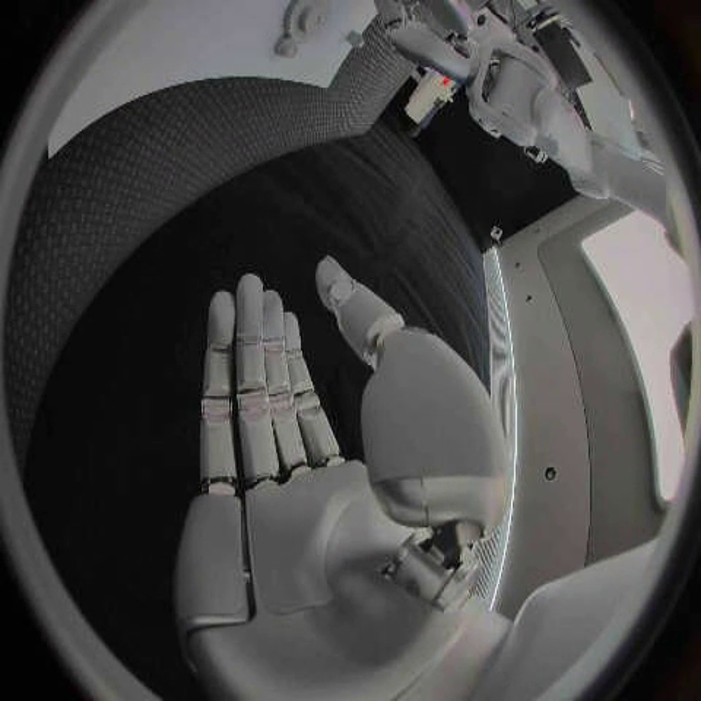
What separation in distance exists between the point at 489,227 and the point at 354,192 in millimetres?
2467

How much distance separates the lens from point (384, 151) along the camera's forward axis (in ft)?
4.191

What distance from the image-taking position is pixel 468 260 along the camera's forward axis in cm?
184.3

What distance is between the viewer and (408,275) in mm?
1102

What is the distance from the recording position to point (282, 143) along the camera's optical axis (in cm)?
27.5

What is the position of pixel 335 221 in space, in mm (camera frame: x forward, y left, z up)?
(851, 44, 486)

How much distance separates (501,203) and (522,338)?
151.8 centimetres

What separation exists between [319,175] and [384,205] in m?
0.465

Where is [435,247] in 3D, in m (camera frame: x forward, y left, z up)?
(1.403, -0.736, 0.661)

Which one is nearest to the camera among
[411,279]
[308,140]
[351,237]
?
[308,140]

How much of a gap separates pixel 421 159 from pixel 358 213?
1.562 meters

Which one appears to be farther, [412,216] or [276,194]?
[412,216]

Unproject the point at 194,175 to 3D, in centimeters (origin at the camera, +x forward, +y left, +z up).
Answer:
(16.5, 18.7, 17.4)

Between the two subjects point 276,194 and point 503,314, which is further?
point 503,314

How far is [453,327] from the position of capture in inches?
52.73

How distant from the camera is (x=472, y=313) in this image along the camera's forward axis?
162.8cm

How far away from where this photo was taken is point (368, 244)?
0.953 m

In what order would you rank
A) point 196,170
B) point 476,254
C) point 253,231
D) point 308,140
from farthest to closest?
point 476,254 > point 253,231 > point 308,140 > point 196,170

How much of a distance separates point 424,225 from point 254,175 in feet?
4.079

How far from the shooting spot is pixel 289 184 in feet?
2.430

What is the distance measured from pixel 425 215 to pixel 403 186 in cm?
27.1

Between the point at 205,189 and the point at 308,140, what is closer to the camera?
the point at 205,189

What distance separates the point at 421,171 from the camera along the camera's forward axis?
1.601m
